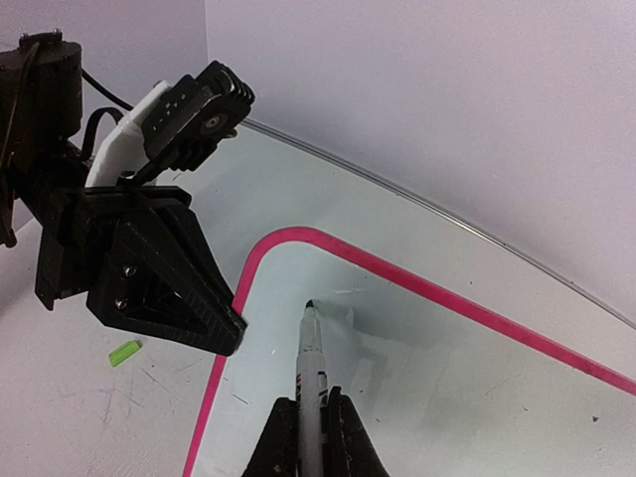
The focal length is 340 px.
Is pixel (499,183) located more distant from the camera compared to pixel (259,294)? Write 1 for yes and 0 for no.
1
What's the range from the camera to pixel (154,431) (metres)? Digits only.
0.287
Let me know the depth of pixel (555,265). (in metres) Digits only.
0.497
Is it the case that pixel (81,259) lies farther from the camera than pixel (12,259)? Write 1 for yes and 0 for no.
0
